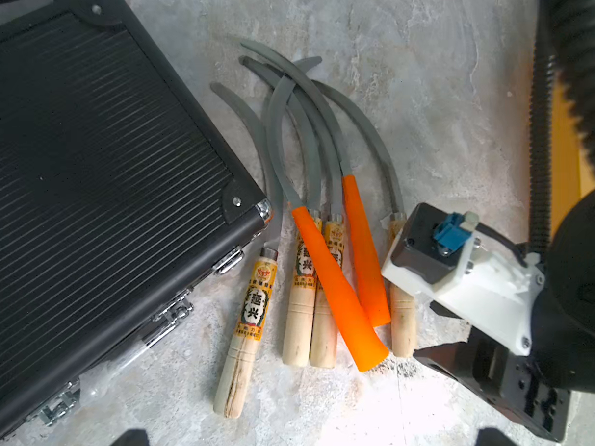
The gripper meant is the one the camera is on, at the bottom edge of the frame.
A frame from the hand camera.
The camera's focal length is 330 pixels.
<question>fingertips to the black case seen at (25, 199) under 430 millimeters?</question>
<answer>Yes</answer>
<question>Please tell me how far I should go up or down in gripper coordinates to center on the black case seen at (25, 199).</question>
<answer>Up by 21 millimeters</answer>
